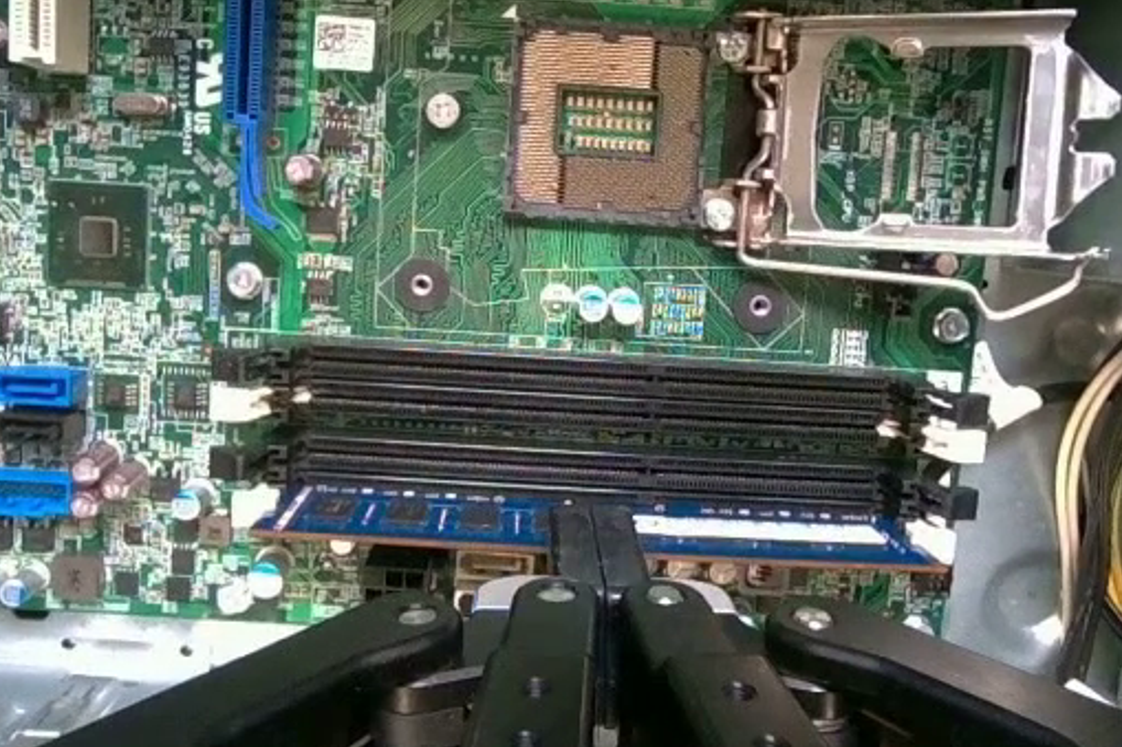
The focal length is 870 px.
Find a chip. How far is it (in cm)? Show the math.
Position in the image: (98, 221)
Opposite edges: (98, 183), (98, 287)
Apparent size = 287 − 183 = 104 px
Physical size ≈ 2.3 cm
Depth = focal length × physical size ÷ apparent size = 870 × 2.3 ÷ 104 = 19.2 cm
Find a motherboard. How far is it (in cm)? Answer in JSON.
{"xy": [309, 78], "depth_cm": 18.8}
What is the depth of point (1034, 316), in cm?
20.4
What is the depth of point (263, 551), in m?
0.20
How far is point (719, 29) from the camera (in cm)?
18.7
